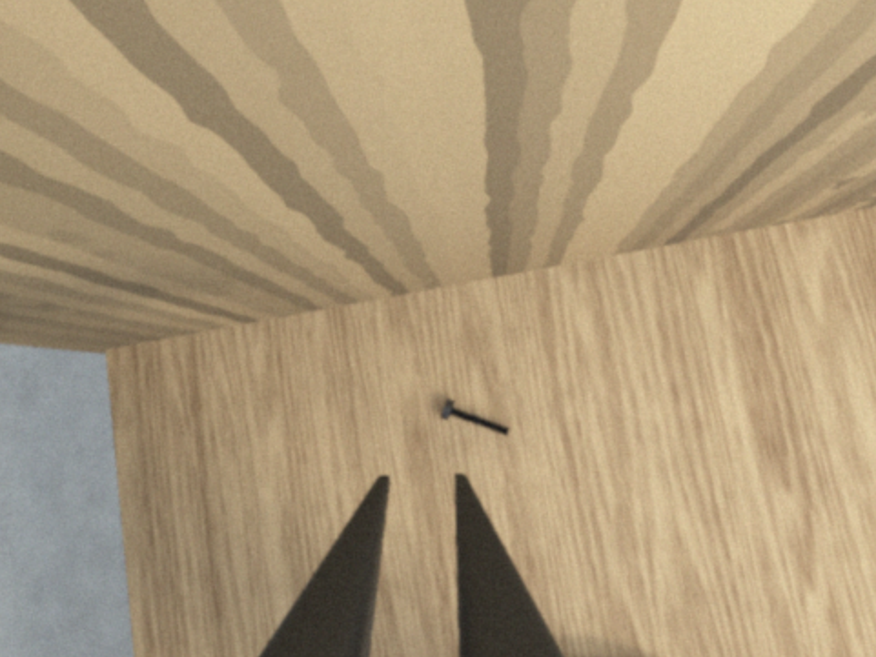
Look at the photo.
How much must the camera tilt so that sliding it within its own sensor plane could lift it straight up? ~81 deg
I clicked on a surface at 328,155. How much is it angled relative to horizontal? ~90 deg
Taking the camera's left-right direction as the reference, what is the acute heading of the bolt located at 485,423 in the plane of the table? ~20 deg
